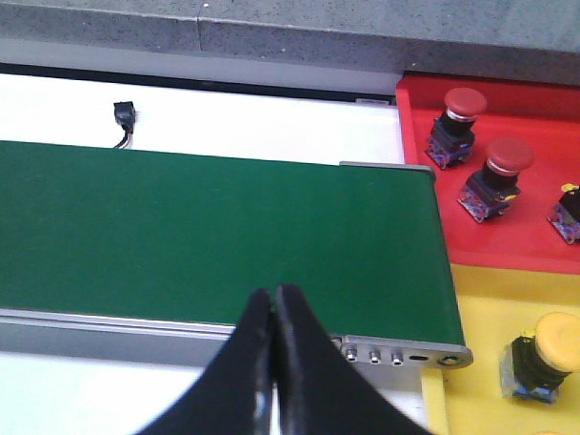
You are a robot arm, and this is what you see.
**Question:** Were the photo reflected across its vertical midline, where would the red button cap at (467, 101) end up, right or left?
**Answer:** Left

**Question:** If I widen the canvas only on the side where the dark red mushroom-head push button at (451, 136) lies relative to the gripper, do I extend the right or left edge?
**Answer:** Right

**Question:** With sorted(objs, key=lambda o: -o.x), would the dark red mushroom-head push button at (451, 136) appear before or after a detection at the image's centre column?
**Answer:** Before

